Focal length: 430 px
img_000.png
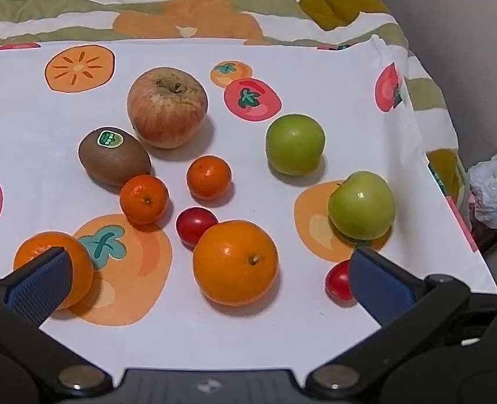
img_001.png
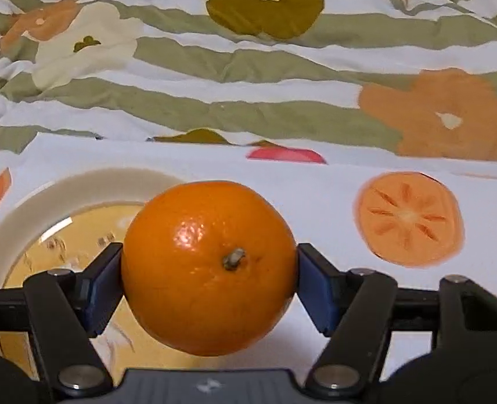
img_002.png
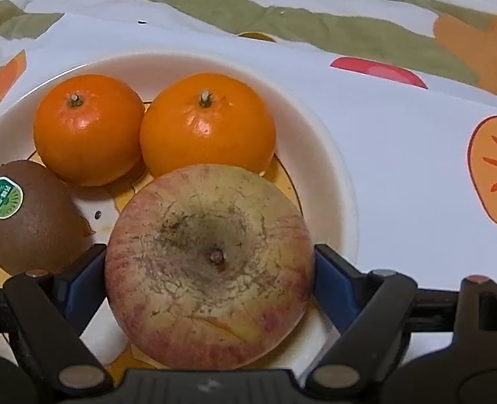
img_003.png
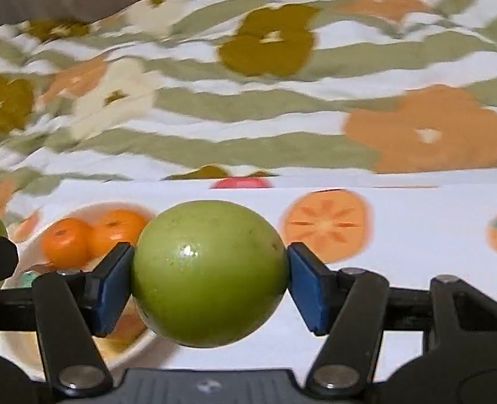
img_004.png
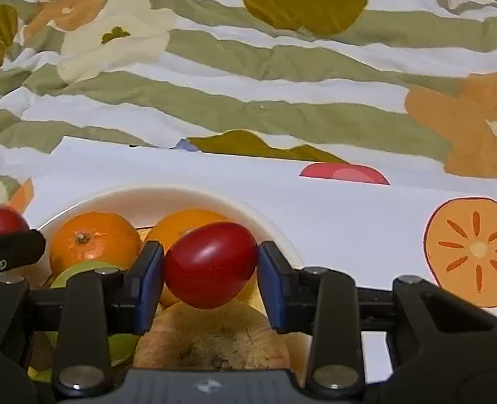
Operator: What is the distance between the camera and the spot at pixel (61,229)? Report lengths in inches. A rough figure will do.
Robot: 10 in.
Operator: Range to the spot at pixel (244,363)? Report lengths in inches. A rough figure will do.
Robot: 7 in.
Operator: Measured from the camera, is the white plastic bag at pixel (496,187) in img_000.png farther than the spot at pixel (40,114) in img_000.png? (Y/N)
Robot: Y.
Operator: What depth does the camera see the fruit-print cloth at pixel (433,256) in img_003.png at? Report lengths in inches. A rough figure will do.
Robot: 13 in.
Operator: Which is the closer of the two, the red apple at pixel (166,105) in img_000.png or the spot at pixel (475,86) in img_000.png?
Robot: The red apple at pixel (166,105) in img_000.png.
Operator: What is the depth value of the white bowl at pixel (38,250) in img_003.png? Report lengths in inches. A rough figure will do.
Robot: 16 in.
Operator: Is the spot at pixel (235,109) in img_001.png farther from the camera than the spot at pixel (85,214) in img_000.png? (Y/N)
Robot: Y.
